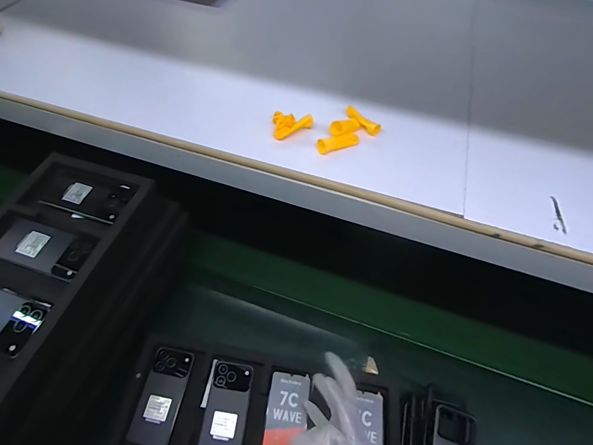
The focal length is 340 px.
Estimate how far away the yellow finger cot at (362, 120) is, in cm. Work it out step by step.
Edges: (345, 109), (379, 132)
Real size ≈ 5.8 cm
Size in pixels = √((379 - 345)² + (132 - 109)²) = 41 px
Depth = focal length × real size / size in pixels = 340 × 5.8 / 41 = 48.1 cm
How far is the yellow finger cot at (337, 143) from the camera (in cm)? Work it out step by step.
Edges: (316, 148), (358, 136)
Real size ≈ 5.8 cm
Size in pixels = √((358 - 316)² + (148 - 136)²) = 44 px
Depth = focal length × real size / size in pixels = 340 × 5.8 / 44 = 44.8 cm
